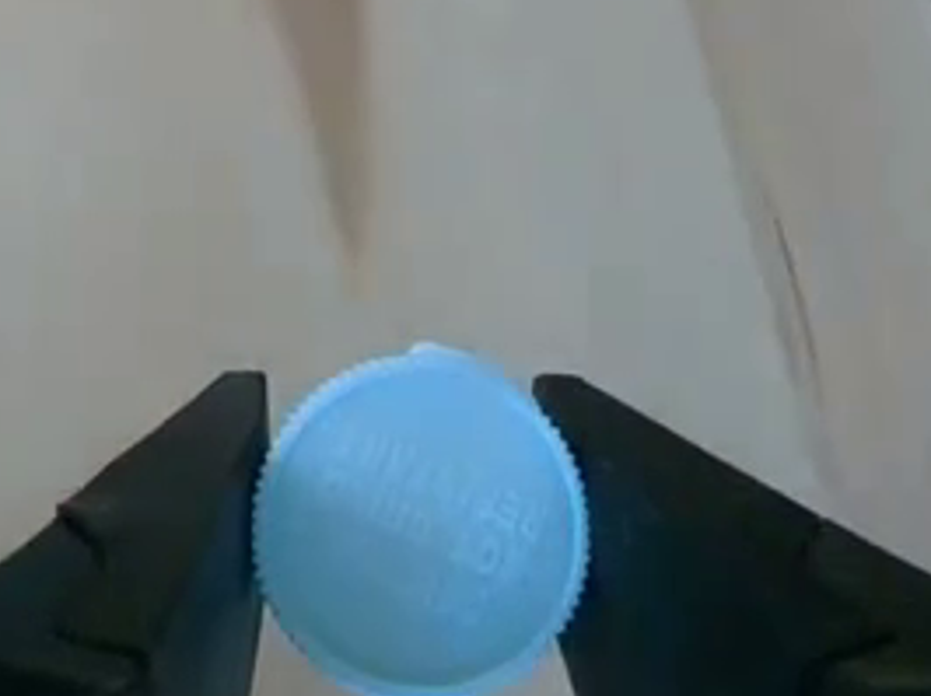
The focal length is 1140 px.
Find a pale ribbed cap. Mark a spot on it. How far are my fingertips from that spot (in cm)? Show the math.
Where the fingertips would meet: pixel (420, 431), depth: about 11.0 cm
Pale ribbed cap: pixel (414, 529), depth: about 8.5 cm
Forward = object depth - fingertip depth = 8.5 - 11.0 = -2.5 cm
Right of the fingertips: about -0.3 cm
Down from the fingertips: about 0.3 cm
Distance = sqrt(forward^2 + right^2 + down^2) = sqrt((-2.5)^2 + (-0.3)^2 + 0.3^2) = 2.5 cm
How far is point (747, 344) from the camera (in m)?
0.198
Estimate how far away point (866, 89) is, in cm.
21.4
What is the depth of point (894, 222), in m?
0.208
